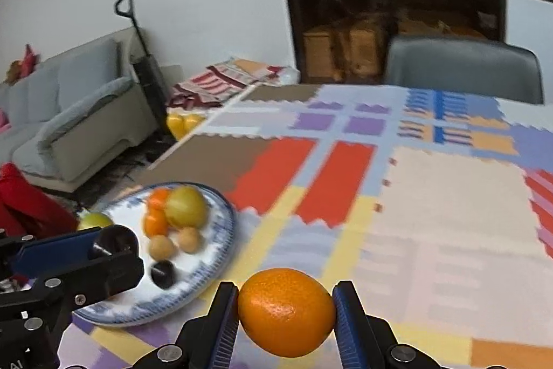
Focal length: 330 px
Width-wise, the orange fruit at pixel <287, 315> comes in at 3.4 cm.
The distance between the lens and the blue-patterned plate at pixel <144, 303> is 27.6 cm.
